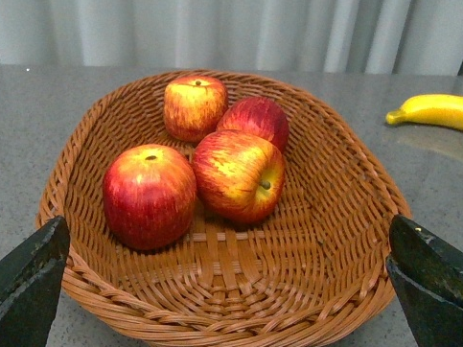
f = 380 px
Prompt: up or down in the picture so the gripper points at the apple basket at 256,294
Response: Down.

Prompt: what sideways move puts the gripper in line with the apple basket at 256,294?
Response: 3.5 cm right.

Prompt: Looking down the gripper's axis, how far ahead of the tips is the apple basket at 256,294?
Response: Approximately 8.6 cm.

